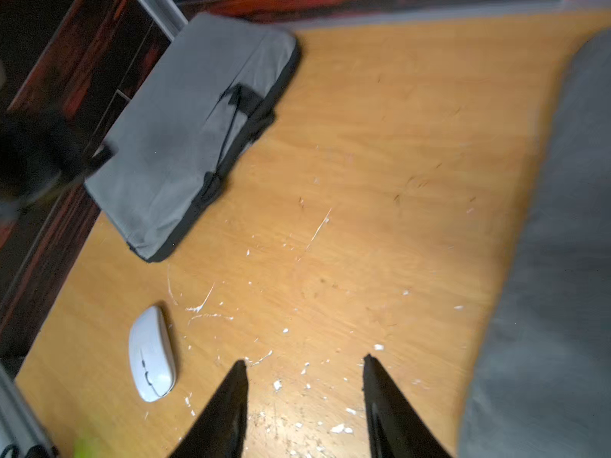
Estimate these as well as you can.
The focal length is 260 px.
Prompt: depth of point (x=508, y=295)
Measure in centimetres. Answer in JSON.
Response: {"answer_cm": 22.8}

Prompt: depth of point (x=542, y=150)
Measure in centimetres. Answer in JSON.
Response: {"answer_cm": 25.8}

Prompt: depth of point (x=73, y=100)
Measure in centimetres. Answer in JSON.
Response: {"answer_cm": 47.7}

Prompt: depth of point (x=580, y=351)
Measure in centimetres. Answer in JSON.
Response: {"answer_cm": 18.2}

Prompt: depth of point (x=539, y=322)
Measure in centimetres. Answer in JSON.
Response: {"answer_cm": 20.6}

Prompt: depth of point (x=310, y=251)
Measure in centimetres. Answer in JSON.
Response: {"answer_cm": 30.9}

